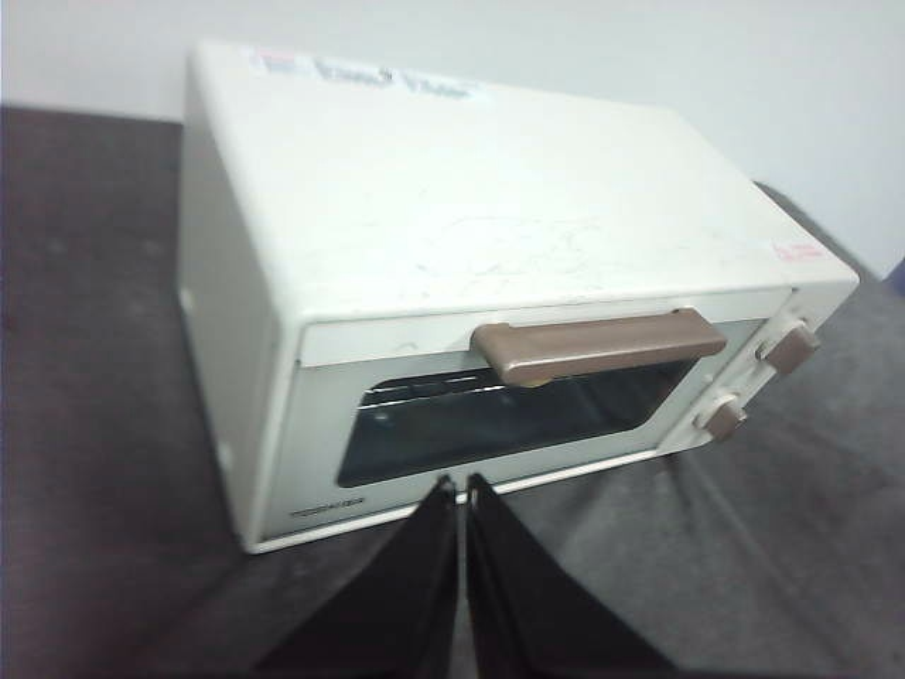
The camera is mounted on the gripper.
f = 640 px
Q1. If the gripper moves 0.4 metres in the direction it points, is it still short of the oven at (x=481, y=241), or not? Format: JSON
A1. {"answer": false}

